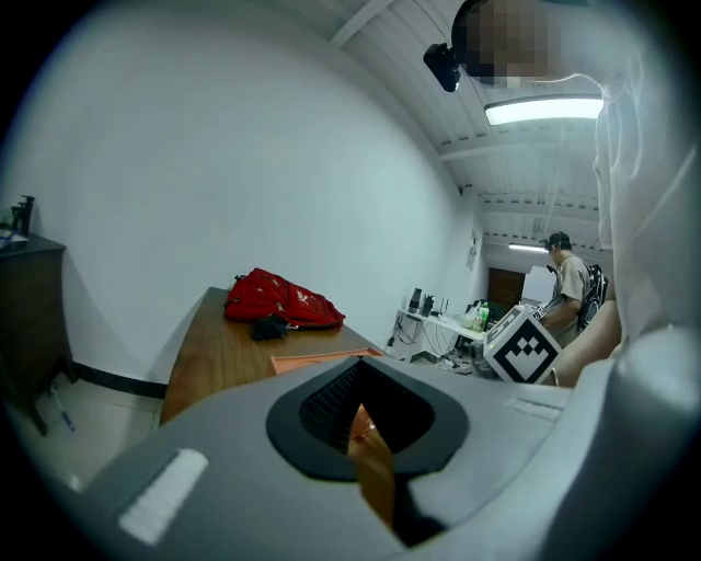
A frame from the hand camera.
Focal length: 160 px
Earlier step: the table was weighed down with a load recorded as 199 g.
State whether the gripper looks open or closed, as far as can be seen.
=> Unclear; jaws not clearly visible
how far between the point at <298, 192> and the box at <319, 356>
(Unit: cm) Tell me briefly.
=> Around 88.8 cm.
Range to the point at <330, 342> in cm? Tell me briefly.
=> 54.8 cm.
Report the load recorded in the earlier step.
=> 199 g
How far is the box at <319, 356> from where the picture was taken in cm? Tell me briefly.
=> Maybe 30.6 cm.
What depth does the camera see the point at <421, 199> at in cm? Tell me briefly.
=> Roughly 161.3 cm from the viewpoint.
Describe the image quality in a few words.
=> Wide-angle distortion, dark corners, slightly soft
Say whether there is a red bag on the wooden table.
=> Yes, a red bag is lying on the wooden table.
